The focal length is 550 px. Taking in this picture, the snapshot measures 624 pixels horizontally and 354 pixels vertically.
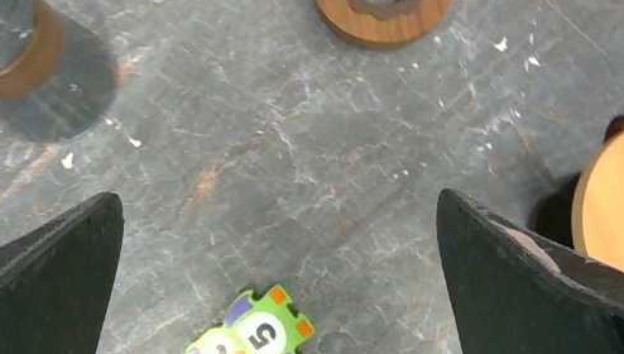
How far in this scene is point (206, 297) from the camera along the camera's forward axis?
354 mm

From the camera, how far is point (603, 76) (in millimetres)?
392

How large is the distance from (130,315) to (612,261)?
0.902 feet

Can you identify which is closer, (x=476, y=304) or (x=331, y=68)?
(x=476, y=304)

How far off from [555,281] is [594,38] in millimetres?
368

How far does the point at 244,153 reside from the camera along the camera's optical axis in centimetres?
37.1

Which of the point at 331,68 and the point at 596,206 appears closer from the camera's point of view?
the point at 596,206

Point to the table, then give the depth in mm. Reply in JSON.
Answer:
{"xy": [278, 199], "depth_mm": 366}

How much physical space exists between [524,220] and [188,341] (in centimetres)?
23.2

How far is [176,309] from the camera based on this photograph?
0.352 m

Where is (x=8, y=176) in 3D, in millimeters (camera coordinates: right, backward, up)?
(-207, -361, 0)

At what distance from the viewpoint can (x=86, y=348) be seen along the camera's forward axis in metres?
0.121

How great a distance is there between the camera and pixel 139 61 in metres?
0.379

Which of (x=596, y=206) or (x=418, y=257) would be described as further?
(x=418, y=257)

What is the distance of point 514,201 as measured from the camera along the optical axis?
373 mm

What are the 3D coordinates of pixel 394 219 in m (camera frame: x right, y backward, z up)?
(0.054, -0.368, -0.027)

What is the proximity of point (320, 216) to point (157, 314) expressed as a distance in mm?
121

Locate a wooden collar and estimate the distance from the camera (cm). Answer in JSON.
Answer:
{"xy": [29, 60], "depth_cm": 27.6}

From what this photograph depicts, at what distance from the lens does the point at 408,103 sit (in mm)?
382
